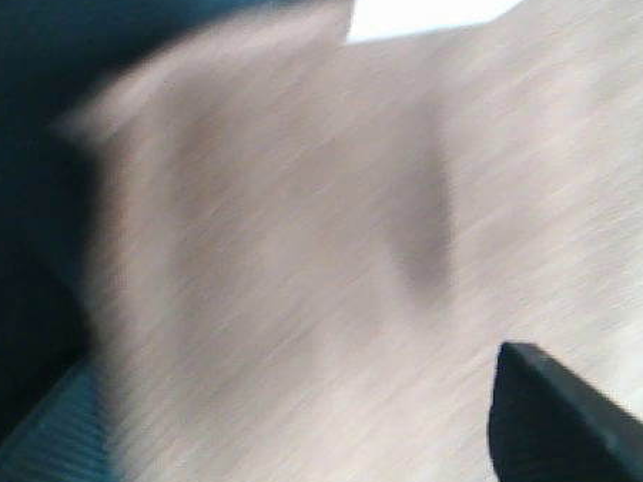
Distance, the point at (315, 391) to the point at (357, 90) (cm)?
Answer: approx 5.9 cm
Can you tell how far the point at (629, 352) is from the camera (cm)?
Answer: Roughly 18.1 cm.
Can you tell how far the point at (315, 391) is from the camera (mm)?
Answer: Roughly 139 mm.
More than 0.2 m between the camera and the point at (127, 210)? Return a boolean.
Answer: false
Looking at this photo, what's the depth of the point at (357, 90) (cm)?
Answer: It's about 12.8 cm away.
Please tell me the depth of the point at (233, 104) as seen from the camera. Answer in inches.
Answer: About 4.6 in.
